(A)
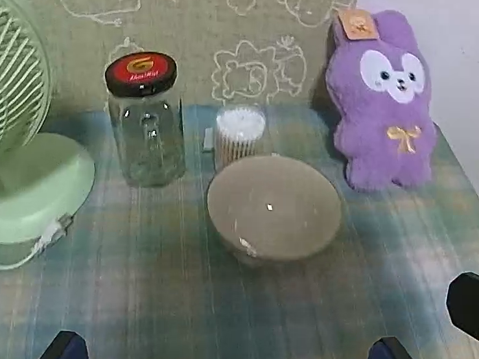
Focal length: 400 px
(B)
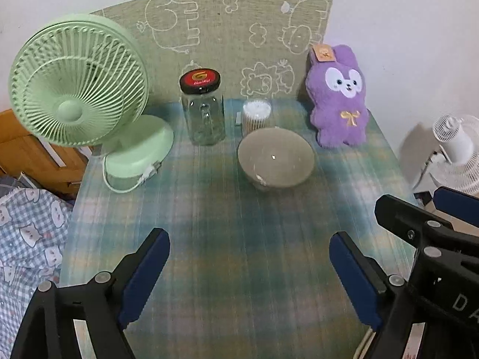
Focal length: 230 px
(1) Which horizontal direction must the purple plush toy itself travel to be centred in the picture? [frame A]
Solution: Left
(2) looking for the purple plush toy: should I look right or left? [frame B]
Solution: Right
